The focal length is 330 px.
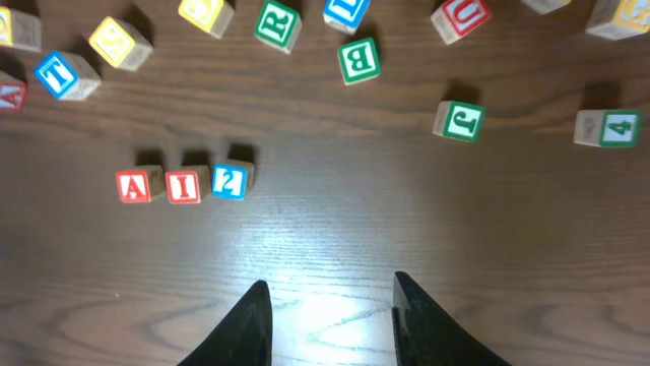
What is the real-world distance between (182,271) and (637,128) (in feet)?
1.463

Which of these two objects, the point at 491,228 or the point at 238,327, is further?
the point at 491,228

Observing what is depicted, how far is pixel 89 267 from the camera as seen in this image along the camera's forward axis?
360 millimetres

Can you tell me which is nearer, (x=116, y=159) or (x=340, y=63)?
(x=340, y=63)

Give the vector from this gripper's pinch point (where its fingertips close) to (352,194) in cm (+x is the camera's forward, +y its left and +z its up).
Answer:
(23.3, -3.1, 2.2)

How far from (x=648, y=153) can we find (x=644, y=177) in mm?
23

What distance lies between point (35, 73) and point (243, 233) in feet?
0.759

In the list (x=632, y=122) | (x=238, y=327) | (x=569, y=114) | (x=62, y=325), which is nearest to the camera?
(x=238, y=327)

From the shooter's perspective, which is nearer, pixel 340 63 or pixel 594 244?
pixel 340 63

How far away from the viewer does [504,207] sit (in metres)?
0.324

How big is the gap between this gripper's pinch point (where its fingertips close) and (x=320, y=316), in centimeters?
28.9

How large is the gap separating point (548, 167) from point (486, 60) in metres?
0.119

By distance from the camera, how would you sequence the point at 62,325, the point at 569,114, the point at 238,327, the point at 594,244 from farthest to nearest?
the point at 62,325 → the point at 594,244 → the point at 569,114 → the point at 238,327

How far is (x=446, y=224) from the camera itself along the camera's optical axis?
0.330 metres

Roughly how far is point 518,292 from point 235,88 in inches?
13.94

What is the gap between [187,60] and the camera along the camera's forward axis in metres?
0.306

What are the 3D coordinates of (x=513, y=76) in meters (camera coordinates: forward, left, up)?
(0.296, -0.174, 0.095)

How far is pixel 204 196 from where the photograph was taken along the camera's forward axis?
1.032 feet

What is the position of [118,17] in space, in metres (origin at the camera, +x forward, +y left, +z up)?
(0.300, 0.187, 0.150)

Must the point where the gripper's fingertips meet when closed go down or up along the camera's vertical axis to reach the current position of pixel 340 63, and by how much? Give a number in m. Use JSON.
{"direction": "up", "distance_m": 0.132}

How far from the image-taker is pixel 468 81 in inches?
11.78

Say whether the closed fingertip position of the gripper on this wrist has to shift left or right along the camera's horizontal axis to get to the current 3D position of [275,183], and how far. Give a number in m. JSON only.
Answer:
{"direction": "left", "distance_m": 0.045}

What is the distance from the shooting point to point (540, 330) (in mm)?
352

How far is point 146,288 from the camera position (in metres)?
0.362

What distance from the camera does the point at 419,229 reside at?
0.332 m

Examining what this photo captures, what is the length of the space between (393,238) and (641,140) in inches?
9.66

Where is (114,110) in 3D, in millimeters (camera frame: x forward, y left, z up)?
(319, 203, 69)
